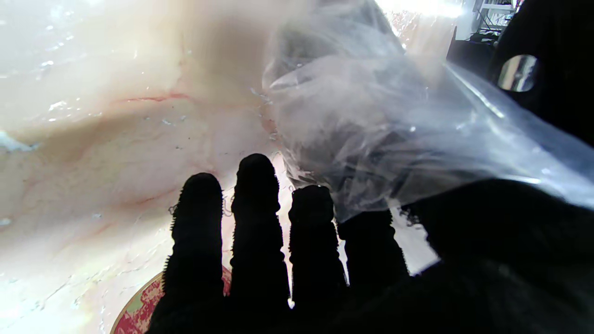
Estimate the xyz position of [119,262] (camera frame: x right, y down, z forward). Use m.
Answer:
(-0.126, 0.069, 0.174)

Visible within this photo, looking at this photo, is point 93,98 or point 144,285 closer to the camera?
point 93,98

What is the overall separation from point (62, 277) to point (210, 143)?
0.122 metres

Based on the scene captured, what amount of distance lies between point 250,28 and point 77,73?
115 millimetres

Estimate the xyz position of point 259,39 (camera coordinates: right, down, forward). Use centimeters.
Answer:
(-3.4, -9.9, 20.2)

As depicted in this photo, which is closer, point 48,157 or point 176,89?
point 48,157

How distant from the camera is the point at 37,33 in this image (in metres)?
0.105

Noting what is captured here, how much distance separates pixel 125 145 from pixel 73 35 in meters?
0.060

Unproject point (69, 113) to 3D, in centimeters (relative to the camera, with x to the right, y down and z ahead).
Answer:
(-11.5, -2.5, 12.4)

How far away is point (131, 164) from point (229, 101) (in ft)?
0.272

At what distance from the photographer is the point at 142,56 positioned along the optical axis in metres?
0.140

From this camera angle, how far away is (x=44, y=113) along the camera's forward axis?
11.6 centimetres

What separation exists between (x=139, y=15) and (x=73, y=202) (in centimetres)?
10.8

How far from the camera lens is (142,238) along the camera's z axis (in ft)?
0.599

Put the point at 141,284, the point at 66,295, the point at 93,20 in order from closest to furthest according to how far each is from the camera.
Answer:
1. the point at 93,20
2. the point at 66,295
3. the point at 141,284

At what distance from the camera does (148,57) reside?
0.470ft

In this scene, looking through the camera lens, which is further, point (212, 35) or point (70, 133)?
point (212, 35)

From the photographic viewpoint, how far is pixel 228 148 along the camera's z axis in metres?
0.220

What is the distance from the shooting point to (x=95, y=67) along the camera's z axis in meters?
0.126

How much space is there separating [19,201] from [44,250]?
3.3 centimetres

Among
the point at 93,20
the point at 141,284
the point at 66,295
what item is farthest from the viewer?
the point at 141,284

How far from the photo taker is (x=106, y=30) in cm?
12.3

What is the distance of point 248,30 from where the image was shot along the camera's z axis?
0.191 metres
